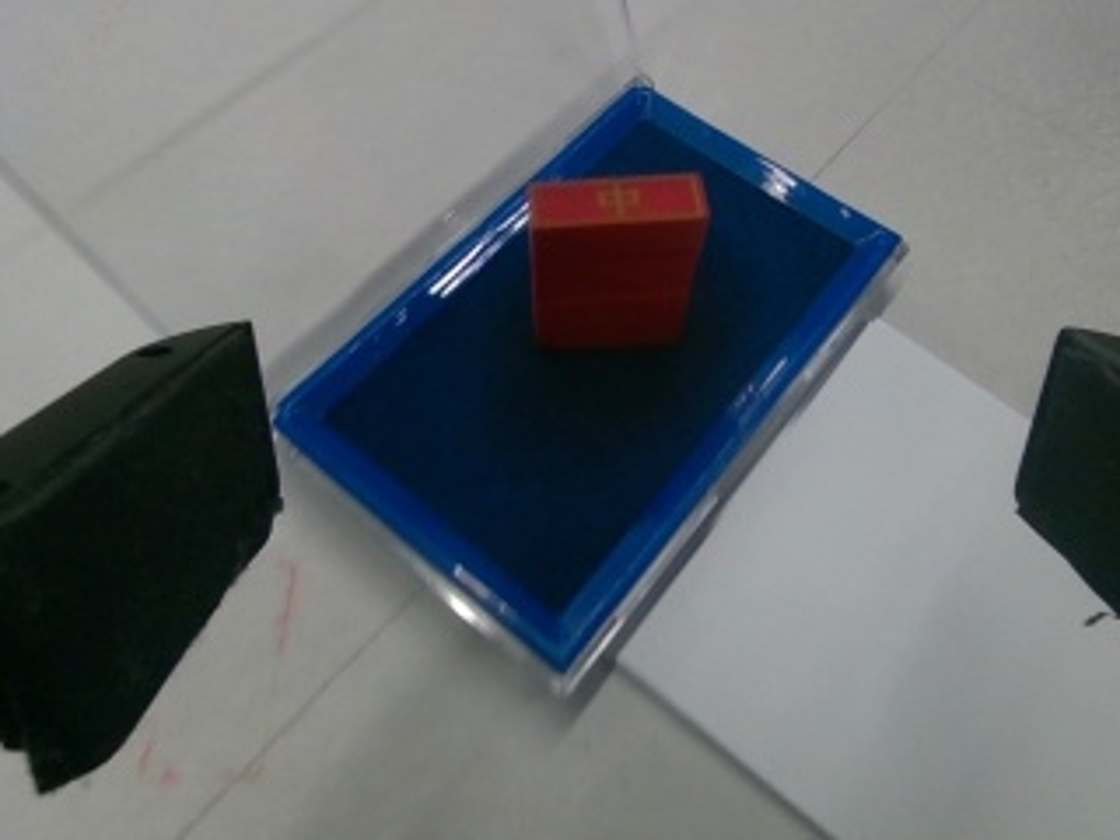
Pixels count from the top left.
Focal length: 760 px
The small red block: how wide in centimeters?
3.1 cm
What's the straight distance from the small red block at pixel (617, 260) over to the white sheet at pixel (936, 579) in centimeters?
9.8 cm
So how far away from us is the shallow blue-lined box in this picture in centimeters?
16.1 cm
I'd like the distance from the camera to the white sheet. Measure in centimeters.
16.5 cm
